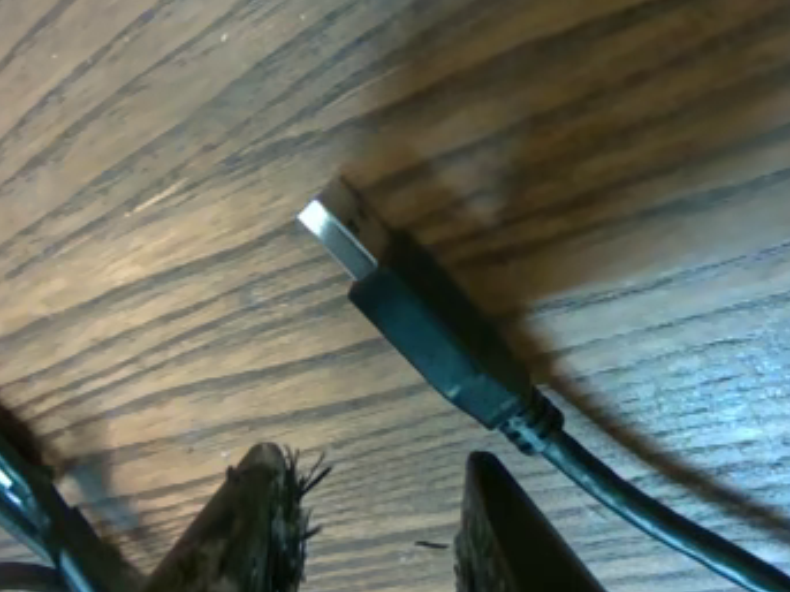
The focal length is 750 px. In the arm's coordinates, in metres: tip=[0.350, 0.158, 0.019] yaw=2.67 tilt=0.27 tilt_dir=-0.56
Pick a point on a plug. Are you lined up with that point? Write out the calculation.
Plug: pixel (408, 300)
Spot straight below the gripper: (436, 365)
Gap right in the picture: about -0.002 m
Gap up in the picture: about 0.018 m
Picture right, in the arm's axes = (cos(yaw), sin(yaw)) = (cos(2.67), sin(2.67)) = (-0.891, 0.454)
Picture up, in the arm's axes = (-sin(yaw), cos(yaw)) = (-0.454, -0.891)
Move = gap right * picture right + gap up * picture up = -0.002 * (-0.891, 0.454) + 0.018 * (-0.454, -0.891) = (-0.006, -0.017) m
Goal = tip + move = (0.350, 0.158) + (-0.006, -0.017) = (0.344, 0.141) m
Distance to move = sqrt((-0.006)^2 + (-0.017)^2) = 0.018 m
Lined up (within 0.02 m)? 0.018 < 0.02, so yes
